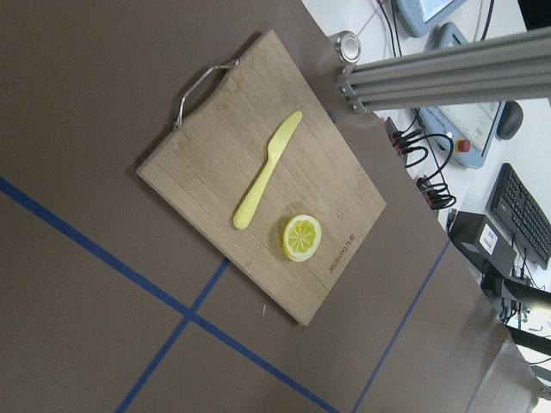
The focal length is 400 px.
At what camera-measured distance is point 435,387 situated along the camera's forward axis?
0.857 m

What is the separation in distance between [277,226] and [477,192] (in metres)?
0.737

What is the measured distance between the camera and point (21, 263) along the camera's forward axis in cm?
38.2

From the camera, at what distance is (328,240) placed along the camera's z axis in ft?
1.945

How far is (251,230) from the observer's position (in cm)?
51.0

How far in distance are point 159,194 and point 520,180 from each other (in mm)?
1137

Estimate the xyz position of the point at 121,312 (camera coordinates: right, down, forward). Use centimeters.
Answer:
(-17.1, 11.6, 44.5)

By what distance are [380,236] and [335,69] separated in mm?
285

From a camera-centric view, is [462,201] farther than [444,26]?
Yes

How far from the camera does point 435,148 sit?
35.26 inches

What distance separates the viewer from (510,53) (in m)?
0.387

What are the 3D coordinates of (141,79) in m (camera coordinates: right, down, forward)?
(-0.142, -0.137, 0.423)

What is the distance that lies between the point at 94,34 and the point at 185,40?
3.76 inches

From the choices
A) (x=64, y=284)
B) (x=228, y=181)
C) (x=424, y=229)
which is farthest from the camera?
(x=424, y=229)

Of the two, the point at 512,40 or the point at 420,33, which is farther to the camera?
the point at 420,33

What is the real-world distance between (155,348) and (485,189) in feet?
3.097

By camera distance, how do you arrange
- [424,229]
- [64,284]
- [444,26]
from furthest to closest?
[444,26] > [424,229] > [64,284]

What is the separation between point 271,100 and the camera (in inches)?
19.77

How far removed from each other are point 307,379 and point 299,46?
49.6 cm

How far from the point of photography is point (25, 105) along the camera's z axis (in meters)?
0.366

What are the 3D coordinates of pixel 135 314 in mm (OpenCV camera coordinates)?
(-159, 120, 454)

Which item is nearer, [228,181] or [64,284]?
[64,284]

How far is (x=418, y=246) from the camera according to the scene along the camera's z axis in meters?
0.753
